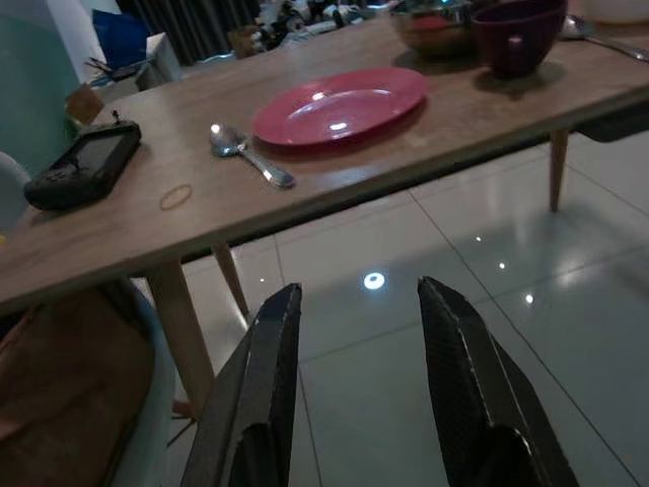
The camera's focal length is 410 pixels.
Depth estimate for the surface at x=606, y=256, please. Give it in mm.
1099

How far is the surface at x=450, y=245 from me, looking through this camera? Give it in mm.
1270

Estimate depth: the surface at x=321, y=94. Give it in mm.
521

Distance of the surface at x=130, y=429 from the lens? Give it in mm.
502

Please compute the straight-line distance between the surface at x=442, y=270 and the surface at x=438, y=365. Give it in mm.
1150

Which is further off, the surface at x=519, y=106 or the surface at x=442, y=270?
surface at x=442, y=270

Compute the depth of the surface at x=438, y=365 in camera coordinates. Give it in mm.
89

